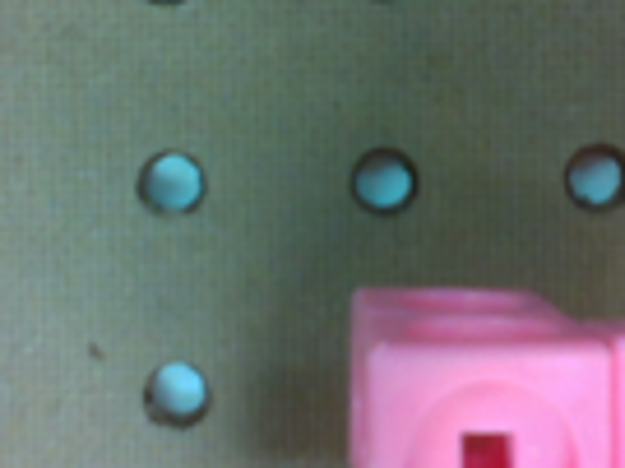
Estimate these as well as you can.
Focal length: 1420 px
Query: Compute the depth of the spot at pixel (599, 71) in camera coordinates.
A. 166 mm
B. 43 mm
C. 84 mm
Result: A. 166 mm
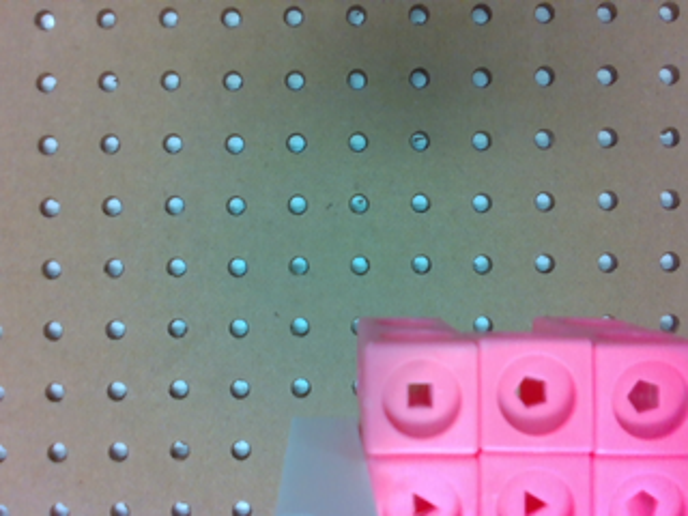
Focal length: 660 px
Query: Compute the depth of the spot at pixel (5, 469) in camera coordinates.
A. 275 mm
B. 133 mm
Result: A. 275 mm
